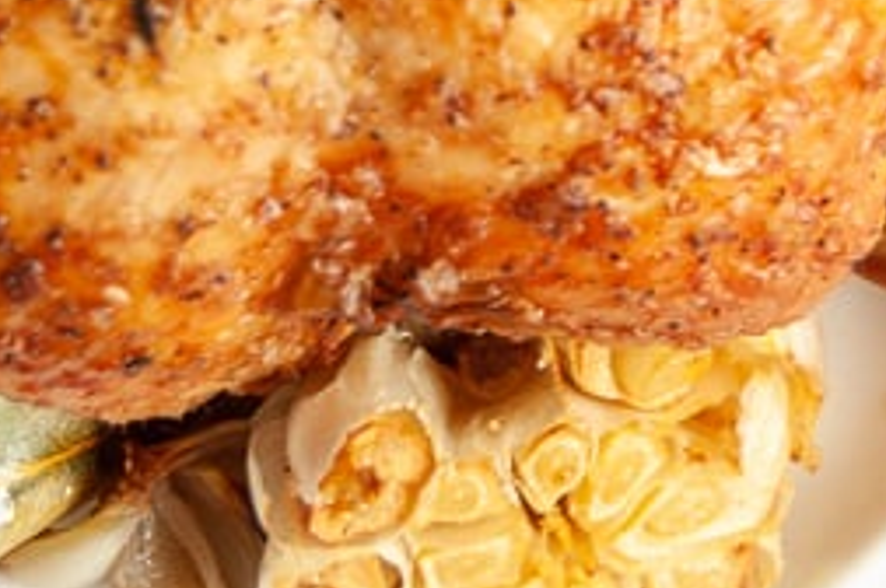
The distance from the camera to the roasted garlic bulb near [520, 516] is 454 millimetres.
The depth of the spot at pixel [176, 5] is 386 millimetres.
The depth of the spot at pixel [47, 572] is 469 millimetres.
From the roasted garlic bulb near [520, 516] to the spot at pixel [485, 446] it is 8 millimetres.
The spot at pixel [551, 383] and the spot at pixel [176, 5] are 85 millimetres apart.
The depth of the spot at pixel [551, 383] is 453 millimetres.
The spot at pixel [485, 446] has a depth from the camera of 453 millimetres.
